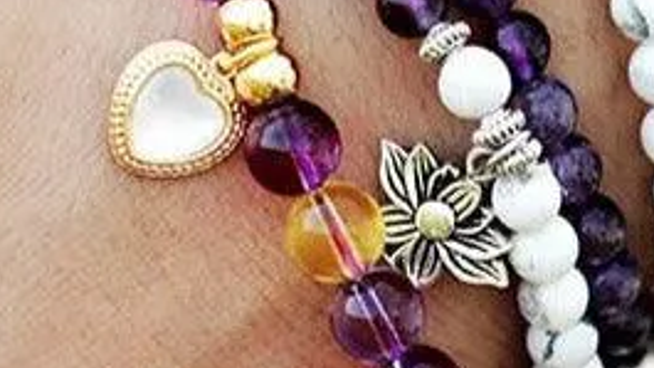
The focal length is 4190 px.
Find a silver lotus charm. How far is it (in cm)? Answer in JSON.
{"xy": [438, 221], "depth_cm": 34.1}
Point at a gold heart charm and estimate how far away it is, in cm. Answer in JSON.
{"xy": [173, 114], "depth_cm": 33.7}
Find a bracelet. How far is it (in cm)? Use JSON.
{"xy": [299, 174], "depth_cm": 33.5}
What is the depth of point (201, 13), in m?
0.340
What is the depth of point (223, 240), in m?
0.340
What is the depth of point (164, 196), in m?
0.338
